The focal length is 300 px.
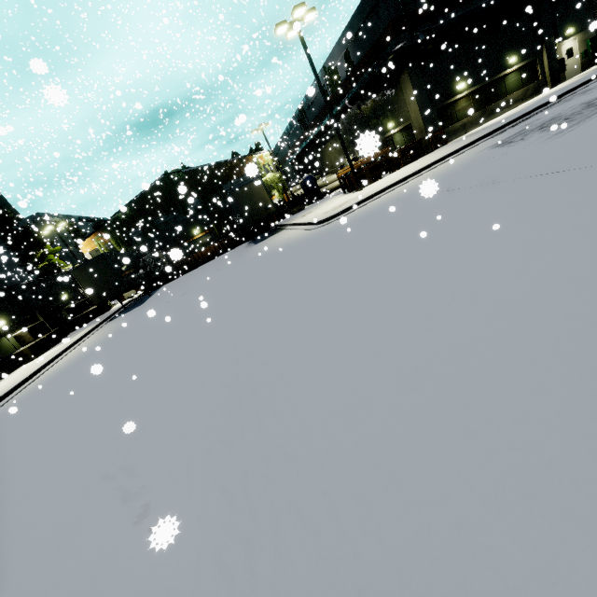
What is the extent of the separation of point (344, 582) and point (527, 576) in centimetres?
92

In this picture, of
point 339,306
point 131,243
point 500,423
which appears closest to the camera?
point 500,423

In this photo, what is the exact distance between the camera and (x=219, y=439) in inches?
134

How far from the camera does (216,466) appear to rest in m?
3.02

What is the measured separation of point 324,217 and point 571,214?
1158 cm

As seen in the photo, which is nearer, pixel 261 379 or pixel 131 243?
pixel 261 379

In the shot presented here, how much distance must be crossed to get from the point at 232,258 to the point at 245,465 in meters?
19.1

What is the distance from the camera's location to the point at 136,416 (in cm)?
500

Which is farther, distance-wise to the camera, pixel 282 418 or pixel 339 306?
pixel 339 306

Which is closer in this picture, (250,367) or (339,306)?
(250,367)

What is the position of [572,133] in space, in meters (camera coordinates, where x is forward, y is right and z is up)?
(8.44, 7.74, 4.65)

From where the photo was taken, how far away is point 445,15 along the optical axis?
20.0 m

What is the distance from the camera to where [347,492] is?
2.15 metres

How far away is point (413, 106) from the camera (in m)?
21.0

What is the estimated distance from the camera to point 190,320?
9617mm

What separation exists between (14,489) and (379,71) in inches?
1038

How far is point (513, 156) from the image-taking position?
9.32 meters

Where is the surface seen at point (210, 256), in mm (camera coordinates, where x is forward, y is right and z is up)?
(36719, -10844, 5106)

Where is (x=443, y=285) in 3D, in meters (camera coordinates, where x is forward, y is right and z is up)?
(4.16, 2.02, 0.18)

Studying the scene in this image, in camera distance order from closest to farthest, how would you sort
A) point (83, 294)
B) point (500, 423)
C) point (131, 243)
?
point (500, 423) → point (83, 294) → point (131, 243)

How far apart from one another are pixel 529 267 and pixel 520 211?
2.27m

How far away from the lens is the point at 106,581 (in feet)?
7.94

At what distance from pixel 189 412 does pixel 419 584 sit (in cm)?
347
